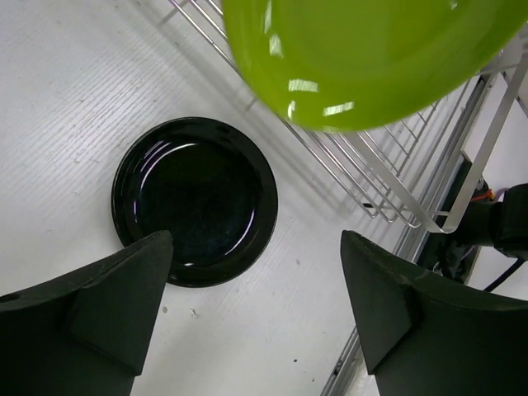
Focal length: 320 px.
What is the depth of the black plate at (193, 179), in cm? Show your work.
True size ≈ 14.5 cm
Opposite edges: (132, 146), (260, 253)
Size in pixels = sqrt((260 - 132)^2 + (253 - 146)^2) = 167 px
Distance from the camera = focal length * true size / size in pixels = 320 * 14.5 / 167 = 27.8 cm
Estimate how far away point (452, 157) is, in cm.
49.0
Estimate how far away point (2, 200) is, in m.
0.23
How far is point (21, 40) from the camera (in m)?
0.24
